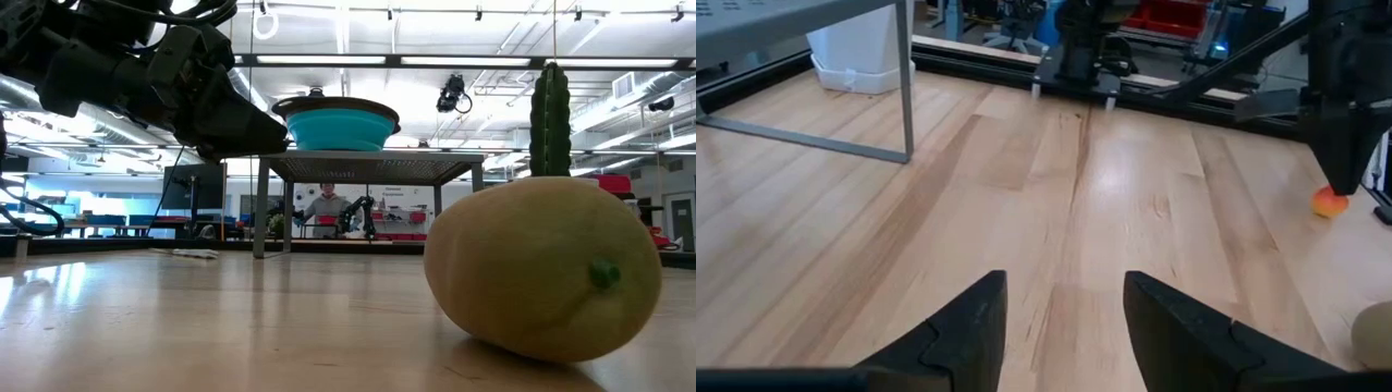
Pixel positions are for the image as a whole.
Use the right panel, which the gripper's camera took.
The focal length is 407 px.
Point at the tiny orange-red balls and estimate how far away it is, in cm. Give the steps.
Position in the image: (1329, 202)
Opposite edges: (1314, 193), (1341, 212)
Size in pixels = sqrt((1341 - 1314)**2 + (212 - 193)**2) = 33 px
Physical size ~ 3.1 cm
Distance from the camera = focal length * physical size / size in pixels = 407 * 3.1 / 33 = 38.2 cm
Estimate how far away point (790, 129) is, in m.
0.411
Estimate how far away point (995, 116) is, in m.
0.500
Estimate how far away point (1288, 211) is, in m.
0.405
